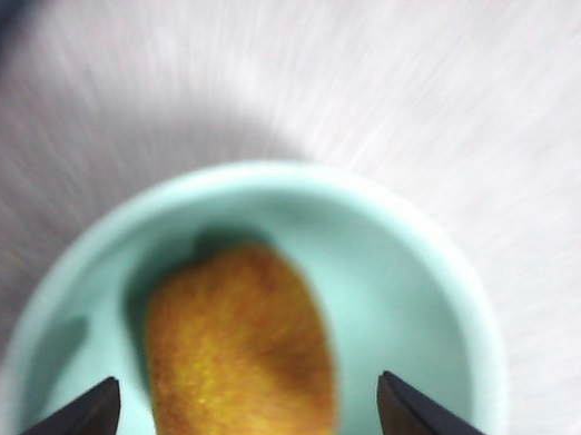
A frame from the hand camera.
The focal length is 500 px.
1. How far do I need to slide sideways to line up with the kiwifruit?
Left 0.4cm.
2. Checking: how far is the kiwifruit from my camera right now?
Approx. 12.9cm.
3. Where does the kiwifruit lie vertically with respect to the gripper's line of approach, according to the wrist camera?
Up 0.1cm.
